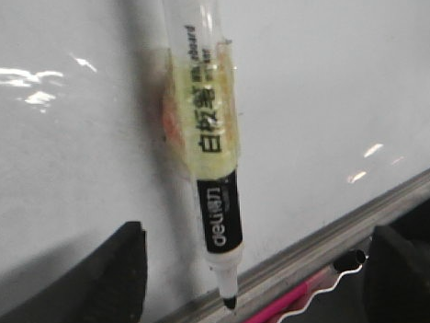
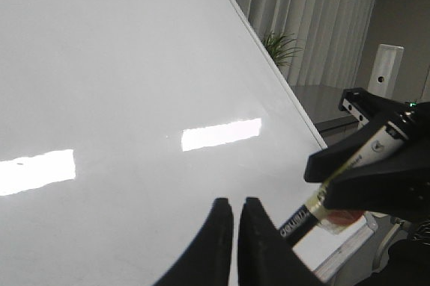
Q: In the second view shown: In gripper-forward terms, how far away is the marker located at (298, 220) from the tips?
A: About 92 mm.
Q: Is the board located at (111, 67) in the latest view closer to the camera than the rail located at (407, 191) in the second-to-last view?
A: No.
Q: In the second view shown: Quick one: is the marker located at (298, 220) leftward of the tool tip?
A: No.
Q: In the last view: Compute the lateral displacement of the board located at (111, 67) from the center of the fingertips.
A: Left: 135 mm.
